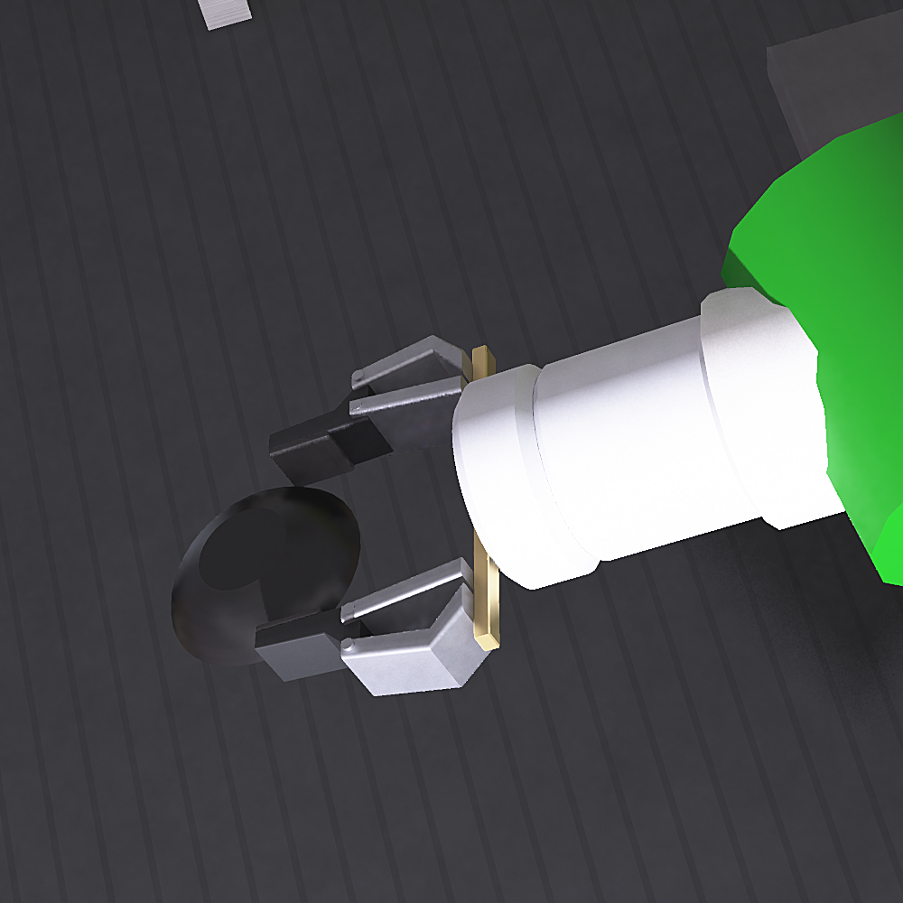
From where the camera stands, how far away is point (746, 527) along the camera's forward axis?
6.385 feet

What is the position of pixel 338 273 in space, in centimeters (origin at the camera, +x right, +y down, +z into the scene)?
(-10.2, -16.1, 212.3)

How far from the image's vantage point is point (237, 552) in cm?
85.5

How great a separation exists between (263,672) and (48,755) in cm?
18.9

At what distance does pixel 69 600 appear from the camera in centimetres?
200.1

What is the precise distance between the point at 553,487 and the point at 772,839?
3.576 ft

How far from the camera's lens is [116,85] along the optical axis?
226.2cm

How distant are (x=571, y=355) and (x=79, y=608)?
18.74 inches

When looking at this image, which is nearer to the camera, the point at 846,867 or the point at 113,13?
the point at 846,867

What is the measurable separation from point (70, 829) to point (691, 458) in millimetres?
1232

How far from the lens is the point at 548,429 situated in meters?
0.787

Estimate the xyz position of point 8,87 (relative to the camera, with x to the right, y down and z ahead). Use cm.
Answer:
(-42.9, -35.3, 227.9)

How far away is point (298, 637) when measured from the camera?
812 mm

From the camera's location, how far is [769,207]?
0.768 metres

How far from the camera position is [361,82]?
2.222 metres

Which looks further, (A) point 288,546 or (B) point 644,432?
(A) point 288,546

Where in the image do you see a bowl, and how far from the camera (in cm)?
(262, 570), 84.4 cm

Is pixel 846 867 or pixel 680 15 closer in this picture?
pixel 846 867
